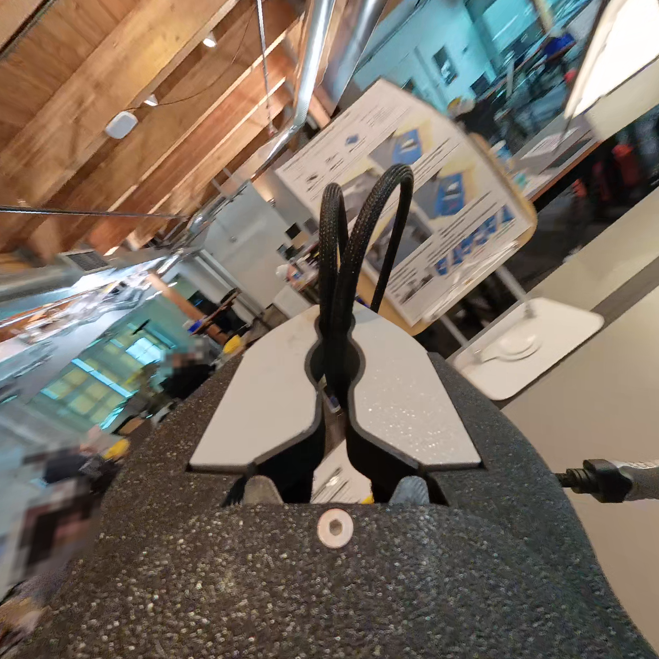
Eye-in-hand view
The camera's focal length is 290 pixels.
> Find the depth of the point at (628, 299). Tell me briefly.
The camera sees the point at (628, 299) at a depth of 484 millimetres.
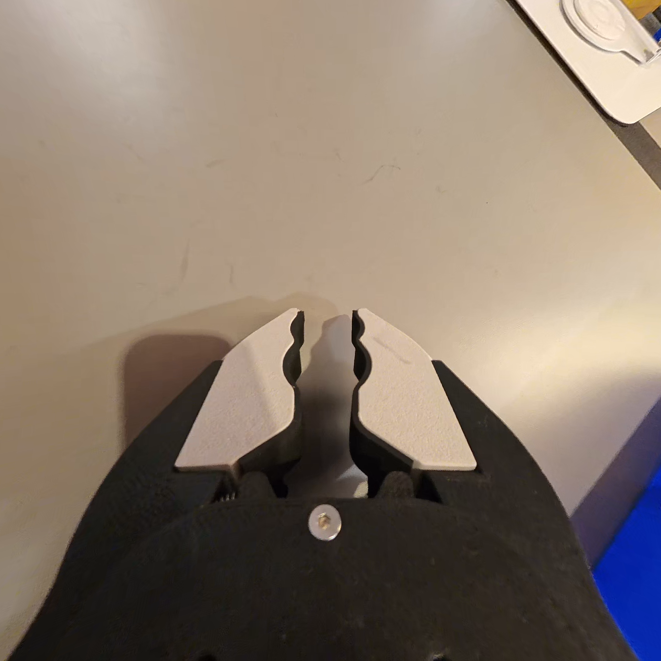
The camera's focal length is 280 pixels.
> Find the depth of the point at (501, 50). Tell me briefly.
The camera sees the point at (501, 50) at a depth of 252 millimetres.
